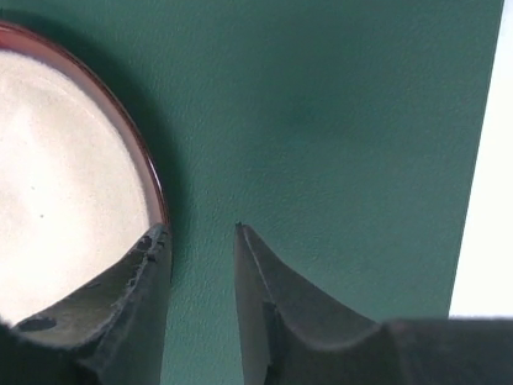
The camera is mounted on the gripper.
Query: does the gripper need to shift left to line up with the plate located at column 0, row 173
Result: yes
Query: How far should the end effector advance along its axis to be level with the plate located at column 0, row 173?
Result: 3.3 inches
